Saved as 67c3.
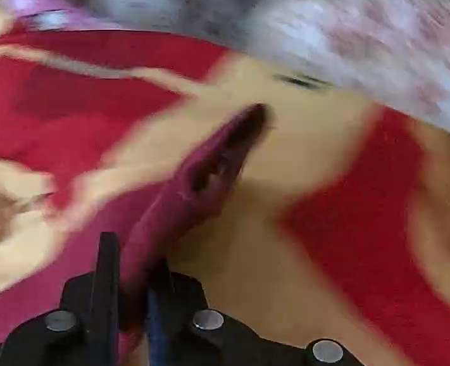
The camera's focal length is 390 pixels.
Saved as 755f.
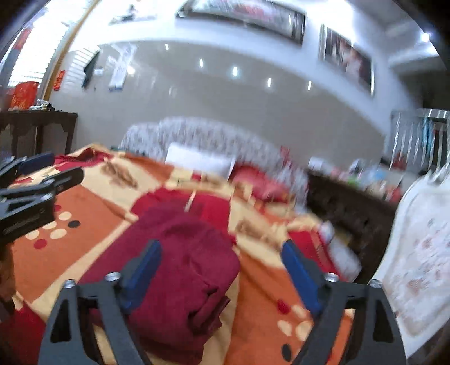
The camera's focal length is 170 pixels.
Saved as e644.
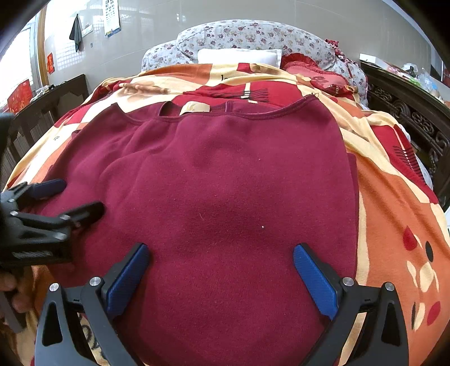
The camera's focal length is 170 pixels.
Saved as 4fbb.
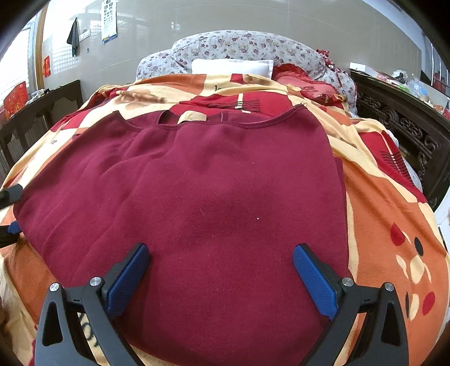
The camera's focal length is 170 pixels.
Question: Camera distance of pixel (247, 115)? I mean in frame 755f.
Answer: About 1305 mm.

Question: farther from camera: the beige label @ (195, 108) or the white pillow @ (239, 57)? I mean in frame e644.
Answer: The white pillow.

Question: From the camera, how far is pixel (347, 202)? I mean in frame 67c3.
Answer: About 151 mm.

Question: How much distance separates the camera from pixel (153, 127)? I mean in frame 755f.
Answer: About 1078 mm.

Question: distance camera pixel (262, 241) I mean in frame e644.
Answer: About 111 mm.

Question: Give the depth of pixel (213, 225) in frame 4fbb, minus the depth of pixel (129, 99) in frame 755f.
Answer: -1120 mm.

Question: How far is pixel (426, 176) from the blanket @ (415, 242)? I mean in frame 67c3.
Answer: About 29 mm.

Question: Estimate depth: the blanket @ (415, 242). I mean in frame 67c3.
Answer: About 139 mm.

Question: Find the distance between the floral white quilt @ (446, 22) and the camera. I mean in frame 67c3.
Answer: About 204 mm.

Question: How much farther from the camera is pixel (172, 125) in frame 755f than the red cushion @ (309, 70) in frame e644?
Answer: 469 mm.

